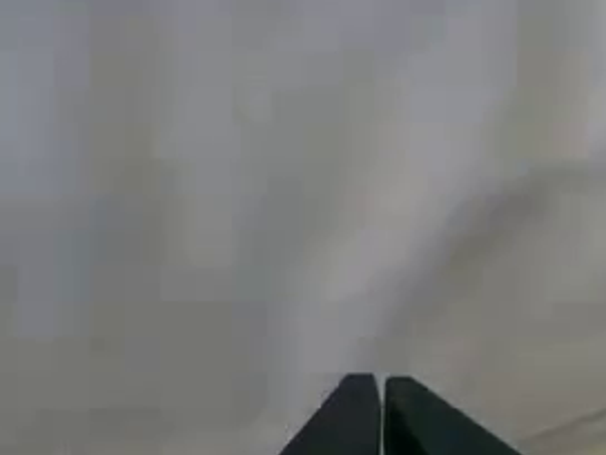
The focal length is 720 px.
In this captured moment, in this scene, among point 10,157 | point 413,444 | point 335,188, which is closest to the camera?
point 413,444

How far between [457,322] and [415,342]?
0.01m

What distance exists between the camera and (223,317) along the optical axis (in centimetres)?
12.2

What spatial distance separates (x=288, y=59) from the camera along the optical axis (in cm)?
12.6

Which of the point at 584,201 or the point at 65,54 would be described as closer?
the point at 65,54

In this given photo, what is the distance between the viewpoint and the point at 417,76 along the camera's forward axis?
13.6 centimetres

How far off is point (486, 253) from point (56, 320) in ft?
0.27

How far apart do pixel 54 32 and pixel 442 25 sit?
0.227 feet

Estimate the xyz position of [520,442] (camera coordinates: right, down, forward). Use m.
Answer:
(0.046, 0.045, 0.149)

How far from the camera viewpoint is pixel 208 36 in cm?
12.0

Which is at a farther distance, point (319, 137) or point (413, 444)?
point (319, 137)

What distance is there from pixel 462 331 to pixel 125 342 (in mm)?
66

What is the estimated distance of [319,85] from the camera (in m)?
0.13

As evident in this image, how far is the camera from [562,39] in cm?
14.9

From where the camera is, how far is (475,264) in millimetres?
143

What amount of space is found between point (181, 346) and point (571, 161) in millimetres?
89

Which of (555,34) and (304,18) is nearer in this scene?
(304,18)

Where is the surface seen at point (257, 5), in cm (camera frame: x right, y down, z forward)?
(-0.8, -3.7, 12.3)

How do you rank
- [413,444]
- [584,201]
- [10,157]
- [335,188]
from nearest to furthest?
[413,444]
[10,157]
[335,188]
[584,201]

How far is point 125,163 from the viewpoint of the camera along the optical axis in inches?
4.53

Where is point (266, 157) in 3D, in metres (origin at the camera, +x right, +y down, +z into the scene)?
(-0.006, -0.012, 0.124)

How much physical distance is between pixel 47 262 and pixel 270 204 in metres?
0.04

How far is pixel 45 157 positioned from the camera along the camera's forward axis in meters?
0.11
